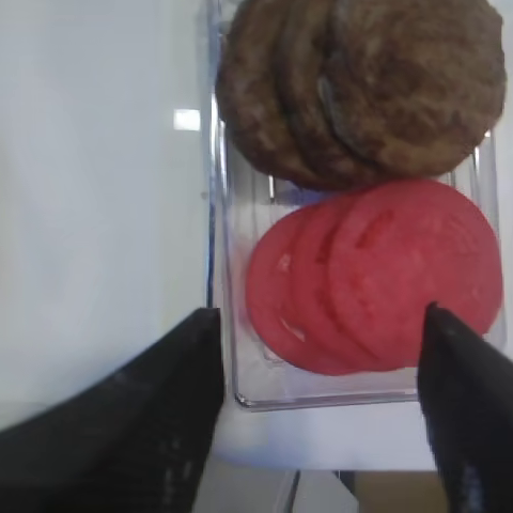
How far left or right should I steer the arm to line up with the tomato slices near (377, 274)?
Just about 2.5 cm right.
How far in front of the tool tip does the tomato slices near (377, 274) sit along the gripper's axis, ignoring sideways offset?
I'd say 11.1 cm.
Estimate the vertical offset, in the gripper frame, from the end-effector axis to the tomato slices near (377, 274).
Go 2.5 cm down.
